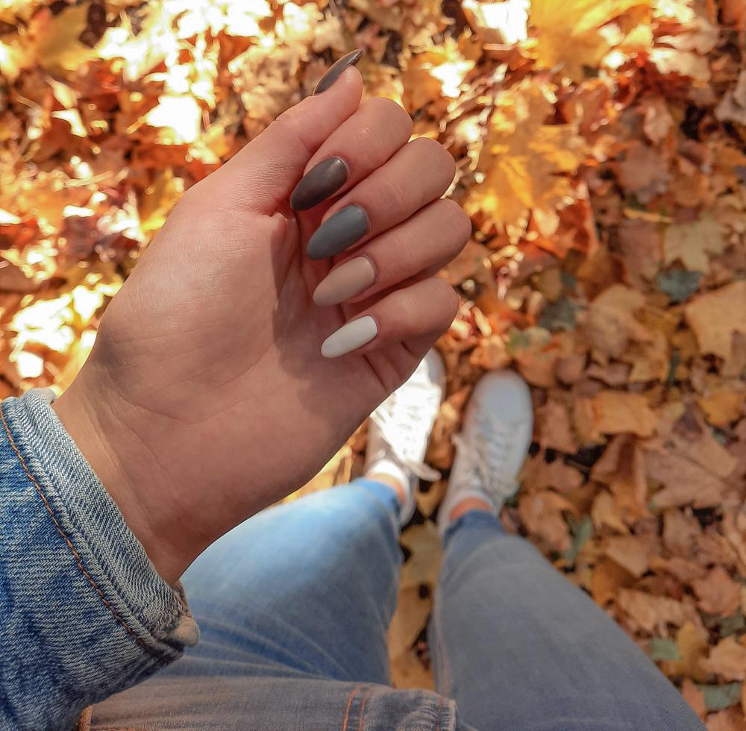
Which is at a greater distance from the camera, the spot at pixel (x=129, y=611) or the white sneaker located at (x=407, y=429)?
The white sneaker located at (x=407, y=429)
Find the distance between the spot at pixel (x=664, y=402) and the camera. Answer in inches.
34 in
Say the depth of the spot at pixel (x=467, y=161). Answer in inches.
33 in
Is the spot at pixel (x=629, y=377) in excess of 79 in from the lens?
No
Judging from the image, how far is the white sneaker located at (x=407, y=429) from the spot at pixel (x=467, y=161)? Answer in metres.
0.33 m
